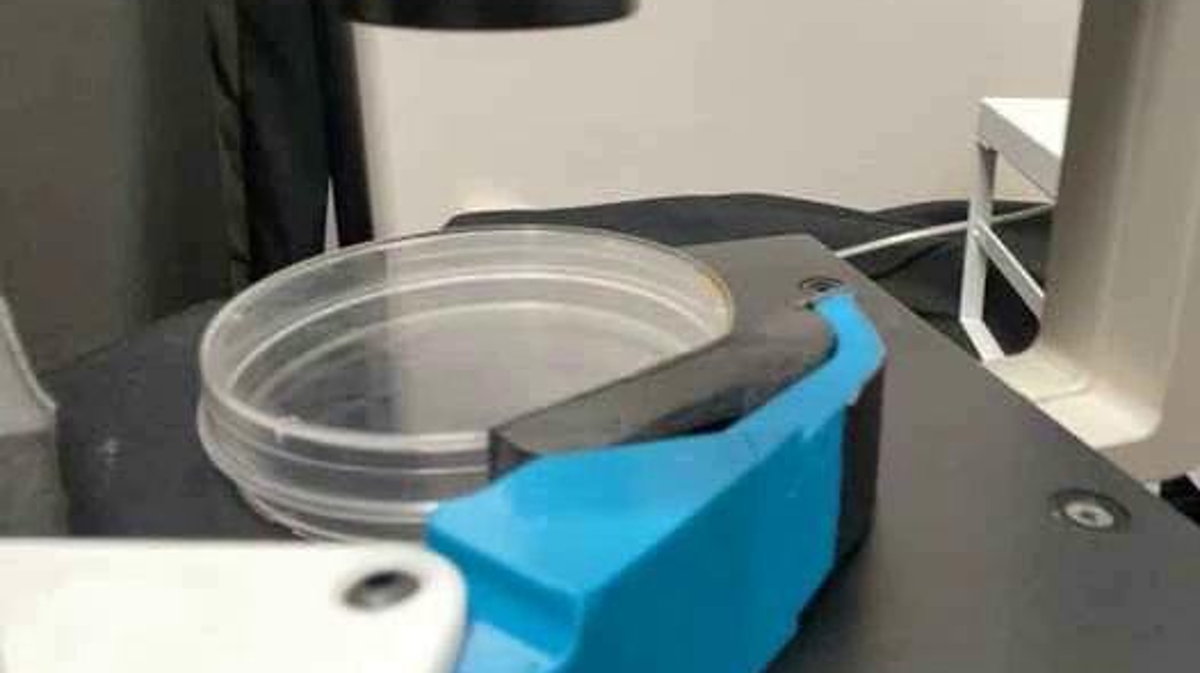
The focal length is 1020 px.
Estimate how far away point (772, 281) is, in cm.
25.9
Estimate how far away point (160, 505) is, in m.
0.167
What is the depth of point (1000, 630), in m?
0.144
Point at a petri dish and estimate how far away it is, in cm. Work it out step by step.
Pixel: (439, 313)
Endpoints: (231, 480), (603, 233)
Size in the image = sqrt((603 - 231)^2 + (480 - 233)^2) = 447 px
Actual size ≈ 8.9 cm
Distance from the camera = focal length * actual size / size in the image = 1020 * 8.9 / 447 = 20.3 cm
